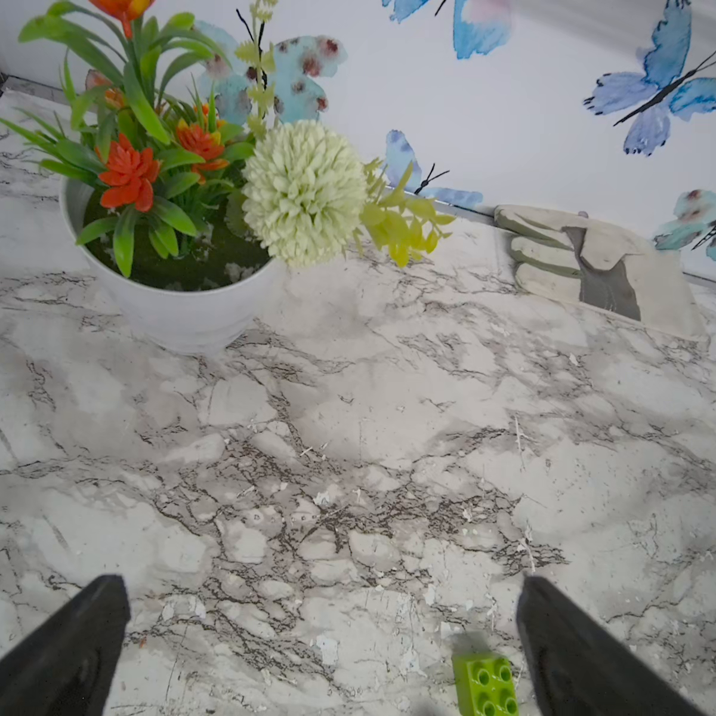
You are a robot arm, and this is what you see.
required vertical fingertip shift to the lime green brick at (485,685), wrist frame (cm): down 20.0
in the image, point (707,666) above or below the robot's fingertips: below
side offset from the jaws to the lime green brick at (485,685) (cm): right 10.9
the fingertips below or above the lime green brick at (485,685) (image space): above
